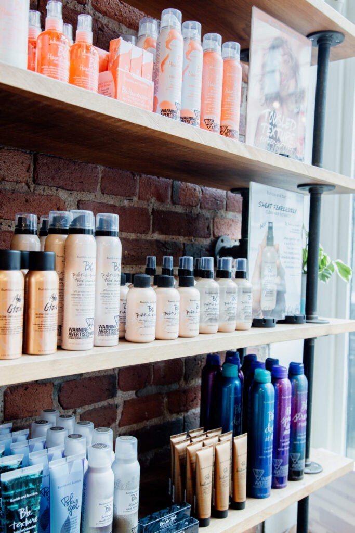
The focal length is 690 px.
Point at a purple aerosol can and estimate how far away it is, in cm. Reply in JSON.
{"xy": [281, 426], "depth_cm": 149.1}
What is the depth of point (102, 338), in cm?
113.9
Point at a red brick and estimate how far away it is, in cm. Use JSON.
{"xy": [125, 214], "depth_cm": 151.5}
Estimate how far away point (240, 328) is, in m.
1.40
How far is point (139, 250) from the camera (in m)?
1.54
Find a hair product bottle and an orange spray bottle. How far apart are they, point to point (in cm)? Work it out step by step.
Hair product bottle: at (80, 282), depth: about 110.0 cm
Orange spray bottle: at (169, 66), depth: about 121.6 cm
Gap in the image plane: about 40.6 cm
Depth gap = 121.6 - 110.0 = 11.6 cm
Straight-line distance = sqrt(gap in the image plane^2 + depth gap^2) = sqrt(40.6^2 + 11.6^2) = 42.2 cm
